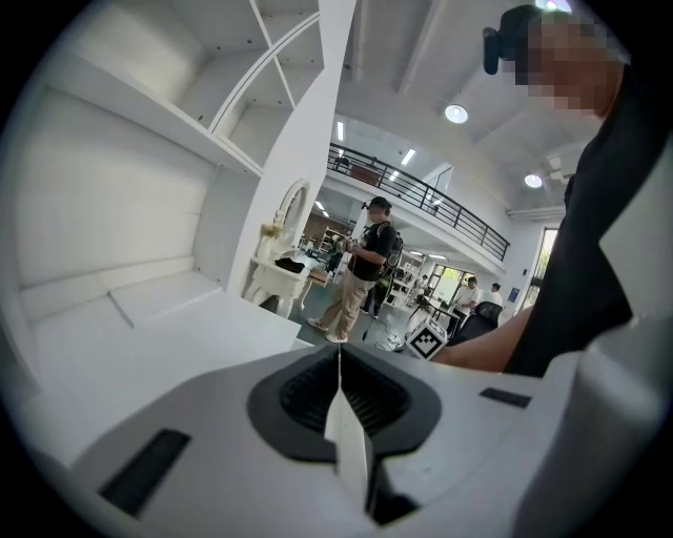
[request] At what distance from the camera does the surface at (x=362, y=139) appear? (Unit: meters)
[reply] It's about 4.33 m away.
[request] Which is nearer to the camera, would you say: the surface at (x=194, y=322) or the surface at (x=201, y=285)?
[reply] The surface at (x=194, y=322) is nearer.
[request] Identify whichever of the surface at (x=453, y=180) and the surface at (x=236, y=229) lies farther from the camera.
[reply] The surface at (x=453, y=180) is further away.
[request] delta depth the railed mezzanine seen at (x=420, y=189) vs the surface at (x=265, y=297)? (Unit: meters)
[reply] It's 2.28 m deeper.
